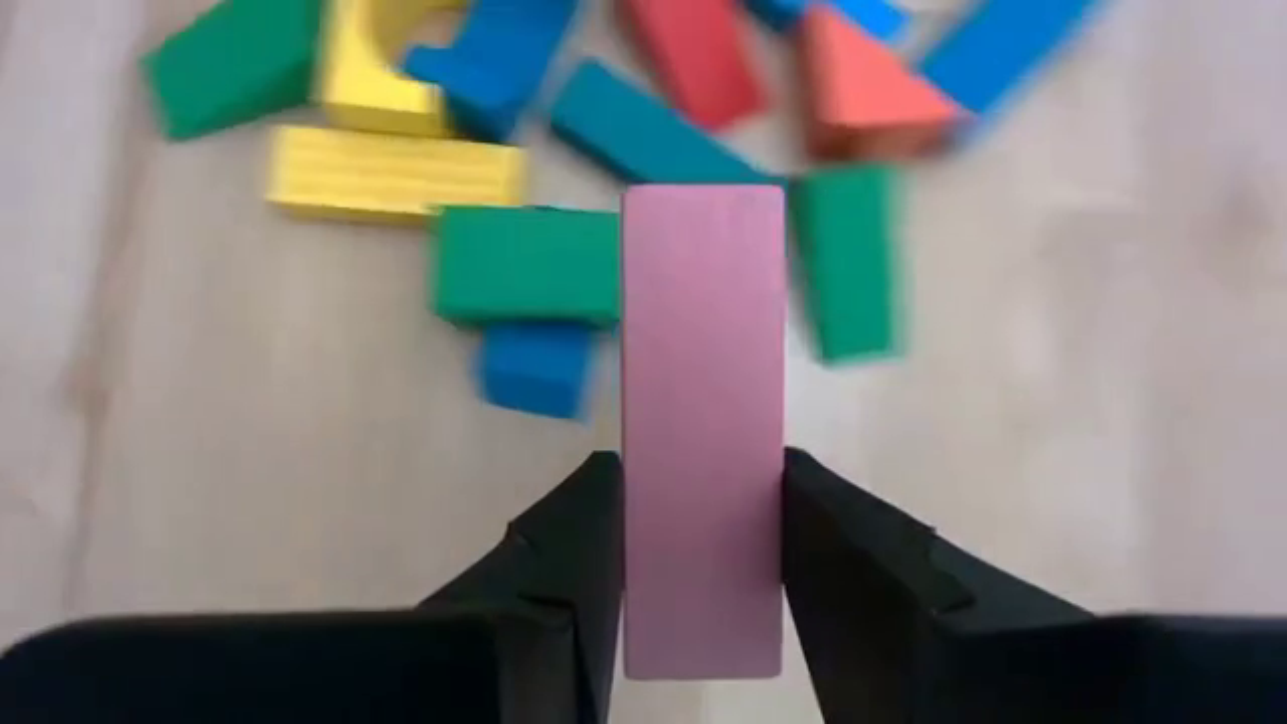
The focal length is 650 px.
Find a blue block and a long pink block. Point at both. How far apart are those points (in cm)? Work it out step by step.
Blue block: at (533, 354), depth ≈ 18.1 cm
Long pink block: at (704, 254), depth ≈ 9.4 cm
Gap across the image ≈ 4.2 cm
Depth gap = 18.1 - 9.4 = 8.7 cm
Straight-line distance = √(gap across the image² + depth gap²) = √(4.2² + 8.7²) = 9.7 cm
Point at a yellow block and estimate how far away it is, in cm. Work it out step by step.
Location: (350, 177)
Edges: (272, 169), (522, 190)
Apparent size = √((522 - 272)² + (190 - 169)²) = 251 px
Actual size ≈ 7.2 cm
Distance = focal length × actual size / apparent size = 650 × 7.2 / 251 = 18.6 cm
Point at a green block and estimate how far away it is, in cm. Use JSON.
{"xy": [230, 69], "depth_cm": 19.2}
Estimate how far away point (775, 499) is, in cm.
9.8
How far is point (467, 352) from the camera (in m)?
0.202
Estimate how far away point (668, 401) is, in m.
0.096
